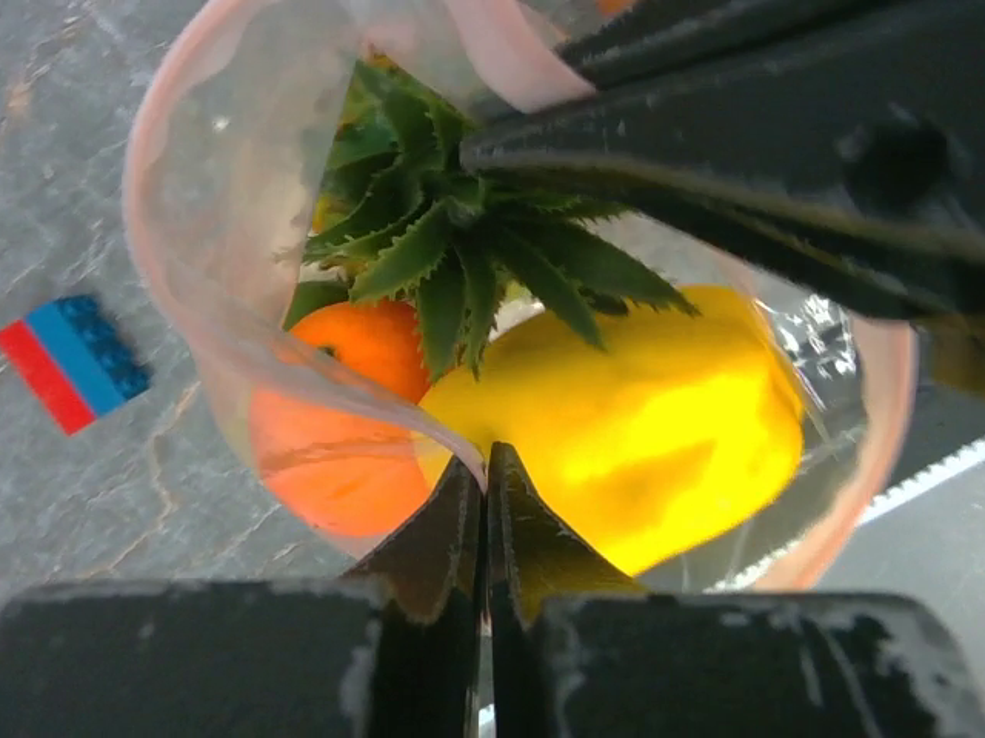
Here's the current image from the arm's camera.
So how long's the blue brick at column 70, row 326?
Roughly 2.4 inches at its longest.
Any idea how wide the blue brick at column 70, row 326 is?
The blue brick at column 70, row 326: about 1.3 inches.
